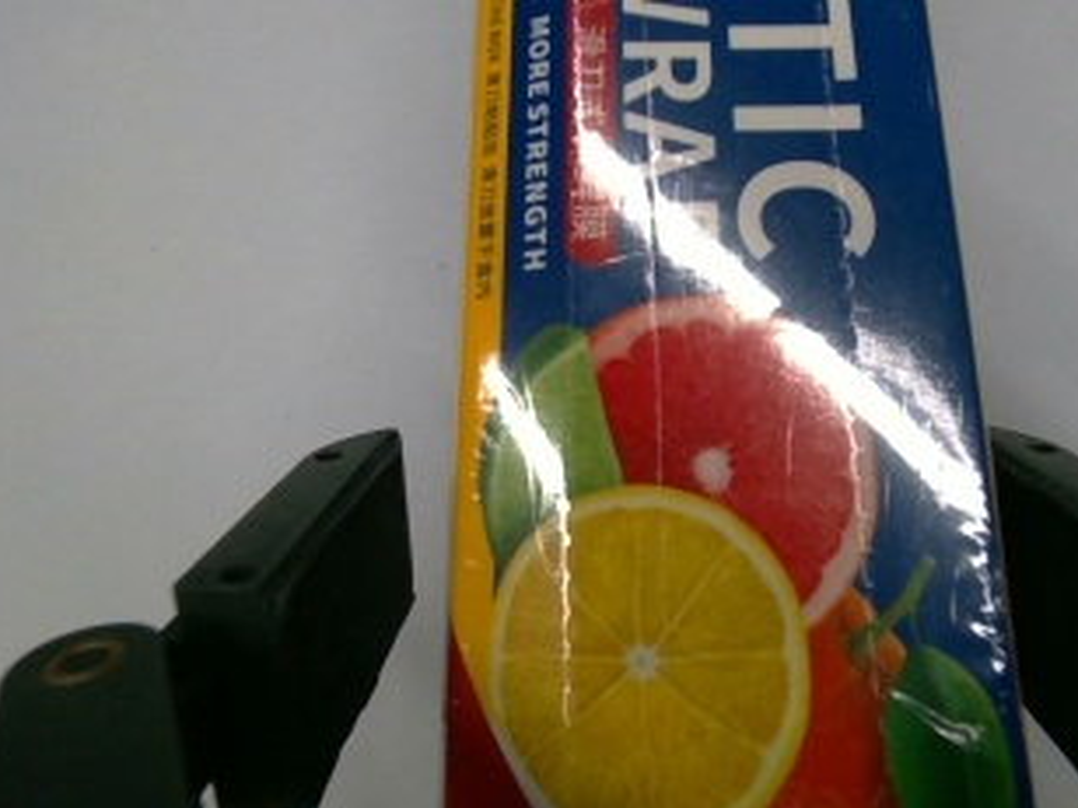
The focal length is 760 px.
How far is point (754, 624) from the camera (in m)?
0.069
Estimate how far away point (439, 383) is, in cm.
13.6
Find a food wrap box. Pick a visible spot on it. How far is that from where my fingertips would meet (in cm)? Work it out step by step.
Where the fingertips would meet: at (671, 463), depth ≈ 11.2 cm
Food wrap box: at (733, 659), depth ≈ 6.8 cm
Ahead = object depth - fingertip depth = 6.8 - 11.2 = -4.4 cm
Right of the fingertips ≈ 0.2 cm
Down from the fingertips ≈ 1.5 cm
Total distance = √(ahead² + right² + down²) = √((-4.4)² + 0.2² + 1.5²) = 4.7 cm
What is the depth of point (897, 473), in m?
0.072
